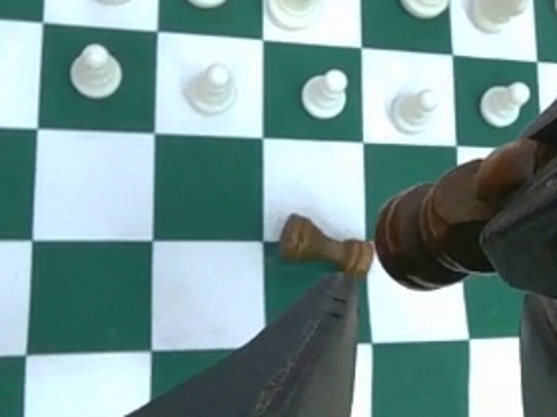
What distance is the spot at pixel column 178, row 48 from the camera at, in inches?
12.3 inches
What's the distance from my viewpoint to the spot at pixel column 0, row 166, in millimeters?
296 millimeters
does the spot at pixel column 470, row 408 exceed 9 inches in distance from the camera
yes
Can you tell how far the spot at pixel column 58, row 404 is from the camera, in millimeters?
286 millimeters
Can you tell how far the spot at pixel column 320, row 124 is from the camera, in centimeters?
31.8 centimeters
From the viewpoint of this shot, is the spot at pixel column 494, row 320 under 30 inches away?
yes
